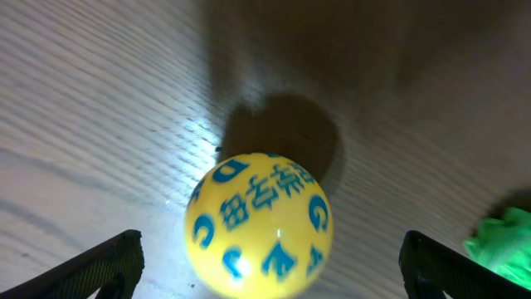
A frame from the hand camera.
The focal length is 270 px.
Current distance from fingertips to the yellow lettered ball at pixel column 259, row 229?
0.007m
